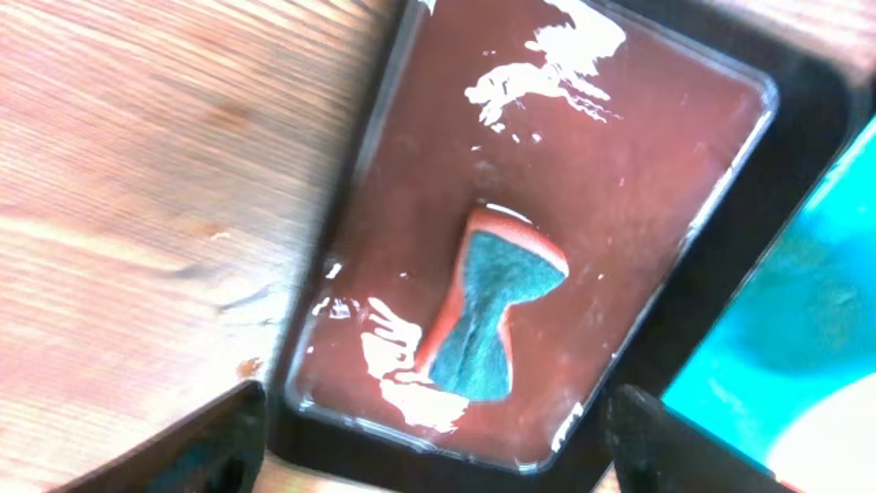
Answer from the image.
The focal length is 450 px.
> How far forward of the tool tip is the black tray at pixel 823,111, along the tool axis? Report lengths in cm. Reply in plain English.
The black tray at pixel 823,111: 12.4 centimetres.
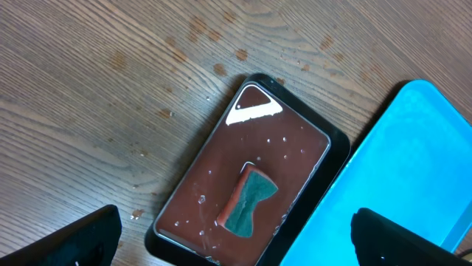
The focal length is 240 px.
> How far forward of the tool tip is the sponge, along the tool axis? Report lengths in cm. Reply in plain English.
The sponge: 20.6 centimetres.
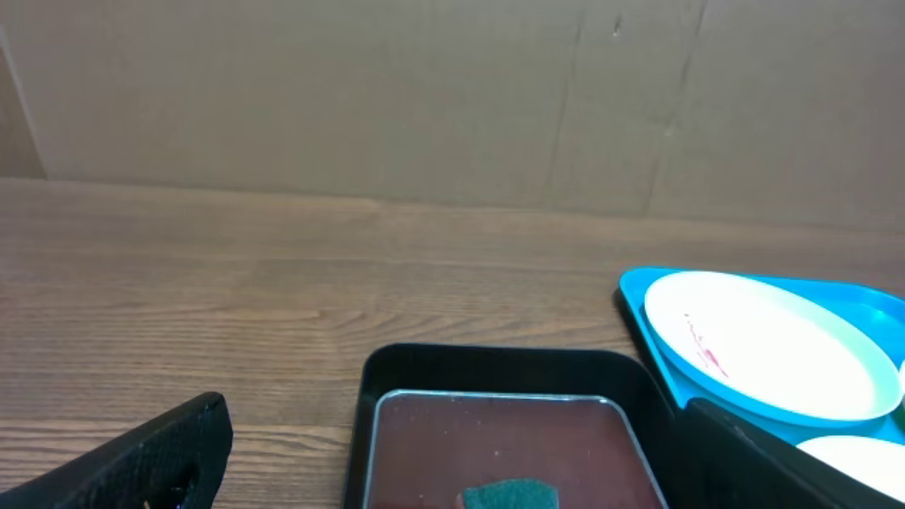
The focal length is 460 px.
> How far forward of the tool tip is the white plate at pixel 868,458, along the tool axis? Report lengths in cm. Reply in plain English.
The white plate at pixel 868,458: 12.9 centimetres.
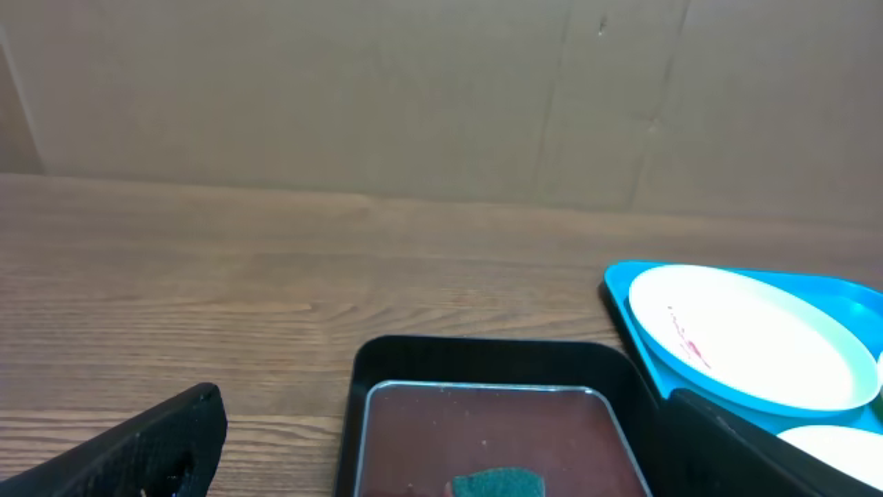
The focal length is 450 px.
> How far forward of the tool tip is the white plate at pixel 752,344, along the tool axis? Report lengths in cm. Reply in plain English.
The white plate at pixel 752,344: 24.4 centimetres.
